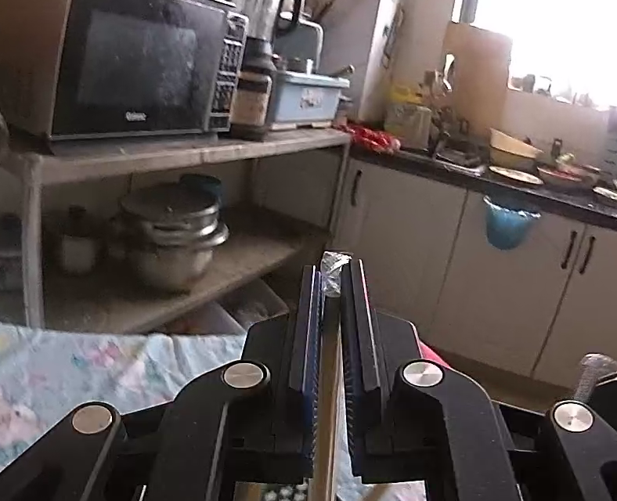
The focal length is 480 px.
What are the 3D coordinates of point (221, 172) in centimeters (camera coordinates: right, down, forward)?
(-30.8, -27.2, 168.0)

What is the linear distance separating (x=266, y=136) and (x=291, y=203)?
0.623 m

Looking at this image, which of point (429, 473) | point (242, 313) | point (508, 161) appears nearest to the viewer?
point (429, 473)

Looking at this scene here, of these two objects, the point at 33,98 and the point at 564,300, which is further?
the point at 564,300

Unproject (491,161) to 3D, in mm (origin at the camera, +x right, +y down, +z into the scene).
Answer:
(692, -321, 1712)

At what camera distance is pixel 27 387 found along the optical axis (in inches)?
19.81

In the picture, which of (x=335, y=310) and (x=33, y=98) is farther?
(x=33, y=98)

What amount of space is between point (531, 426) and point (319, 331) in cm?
4.7

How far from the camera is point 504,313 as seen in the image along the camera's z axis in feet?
5.063

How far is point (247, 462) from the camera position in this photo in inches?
2.82

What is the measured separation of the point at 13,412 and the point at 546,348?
5.128 feet

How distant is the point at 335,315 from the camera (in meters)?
0.114

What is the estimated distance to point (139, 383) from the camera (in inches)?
22.70

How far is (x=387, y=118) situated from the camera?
2.044 meters

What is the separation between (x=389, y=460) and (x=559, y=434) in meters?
0.027

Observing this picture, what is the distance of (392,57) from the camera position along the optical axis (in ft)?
6.502

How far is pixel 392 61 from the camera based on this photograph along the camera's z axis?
6.529ft
